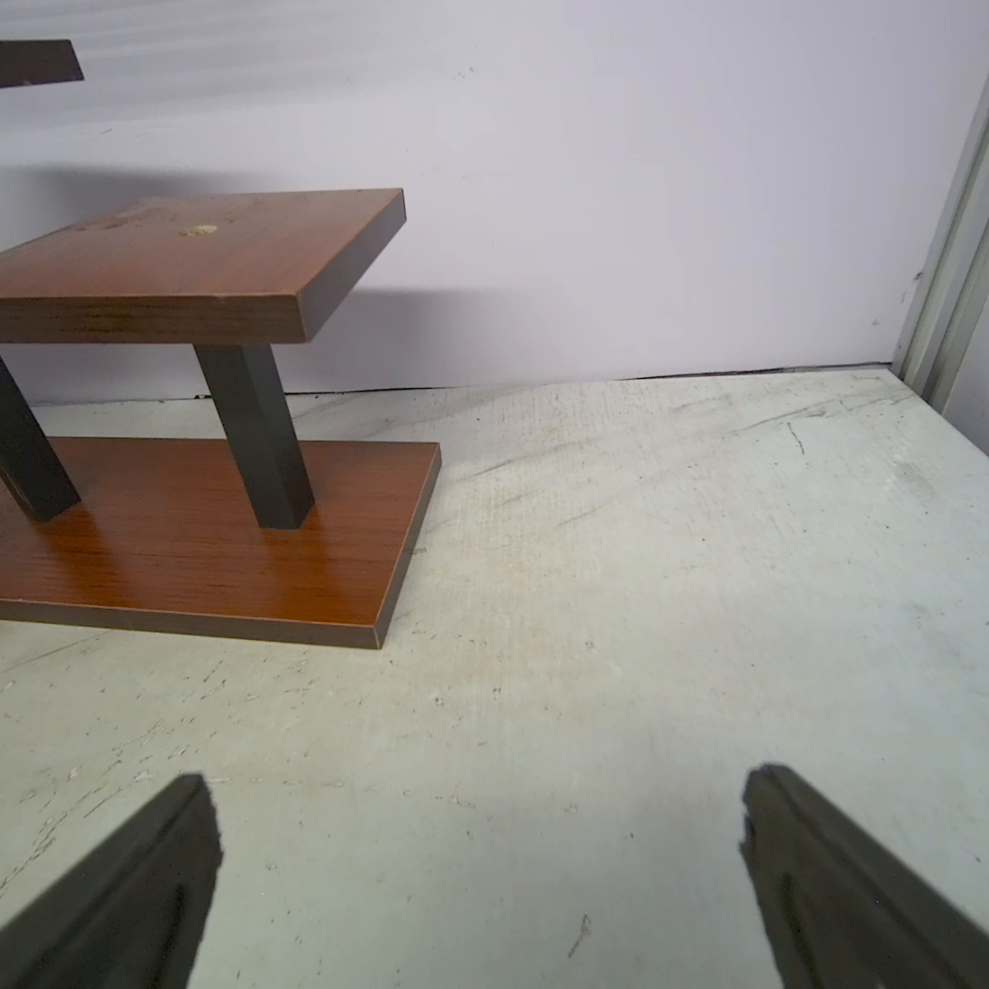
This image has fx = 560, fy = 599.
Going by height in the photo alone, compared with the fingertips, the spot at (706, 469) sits higher.
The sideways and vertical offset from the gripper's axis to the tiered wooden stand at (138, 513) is 218 millimeters to the left and 84 millimeters down.
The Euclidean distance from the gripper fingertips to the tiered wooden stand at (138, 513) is 338 millimeters.
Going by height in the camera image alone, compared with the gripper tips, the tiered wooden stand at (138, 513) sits higher.
